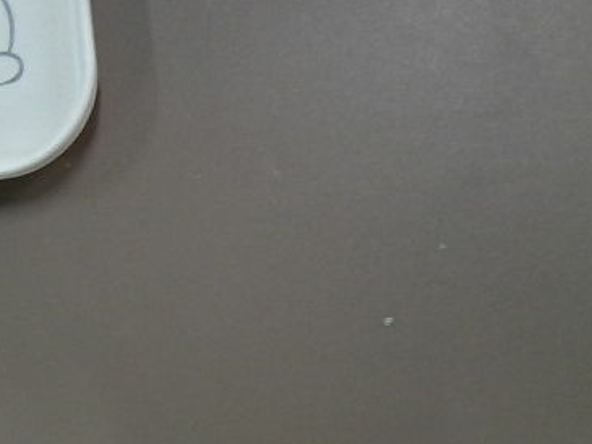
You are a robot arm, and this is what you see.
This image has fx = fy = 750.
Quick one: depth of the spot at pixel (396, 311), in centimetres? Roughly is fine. About 24 cm.
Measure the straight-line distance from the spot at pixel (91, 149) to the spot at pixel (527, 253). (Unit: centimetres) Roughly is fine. About 15 cm.
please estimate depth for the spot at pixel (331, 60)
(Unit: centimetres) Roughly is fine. About 25 cm.
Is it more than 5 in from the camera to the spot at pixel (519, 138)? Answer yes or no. Yes.
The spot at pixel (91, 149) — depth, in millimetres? About 255 mm.
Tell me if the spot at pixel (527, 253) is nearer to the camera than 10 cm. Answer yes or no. No.
